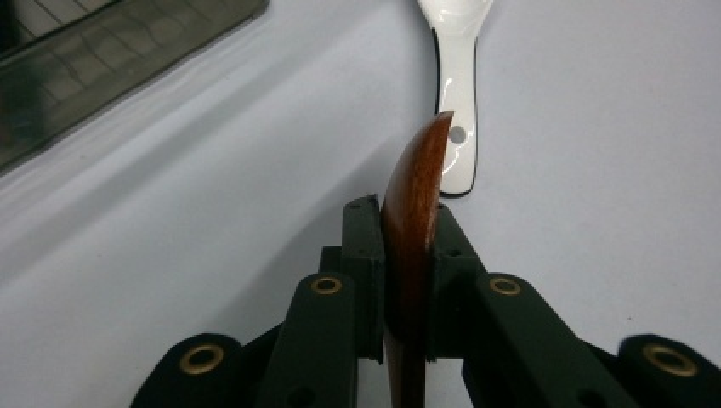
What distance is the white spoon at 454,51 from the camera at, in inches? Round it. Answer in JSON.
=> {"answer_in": 5}
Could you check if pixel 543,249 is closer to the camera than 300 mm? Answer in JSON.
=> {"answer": true}
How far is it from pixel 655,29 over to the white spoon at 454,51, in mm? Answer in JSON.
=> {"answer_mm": 121}
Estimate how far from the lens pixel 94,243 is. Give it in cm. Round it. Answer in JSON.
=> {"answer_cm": 11}
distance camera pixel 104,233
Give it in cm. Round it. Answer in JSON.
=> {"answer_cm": 11}
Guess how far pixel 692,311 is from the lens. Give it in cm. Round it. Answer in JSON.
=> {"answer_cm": 12}
